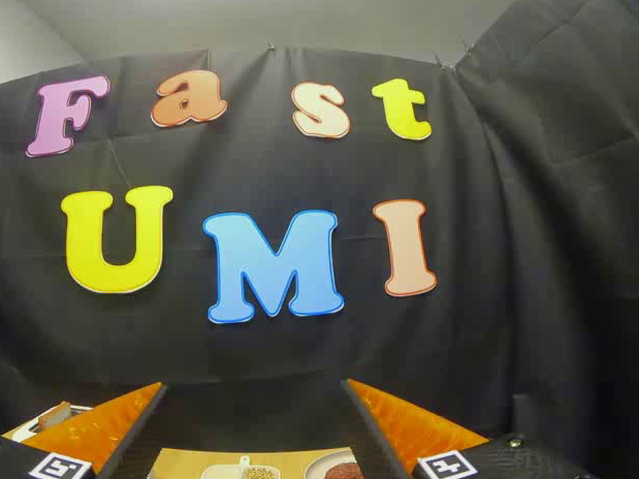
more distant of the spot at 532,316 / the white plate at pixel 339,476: The spot at 532,316
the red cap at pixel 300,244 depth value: No red cap in view
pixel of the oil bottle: Oil bottle not found
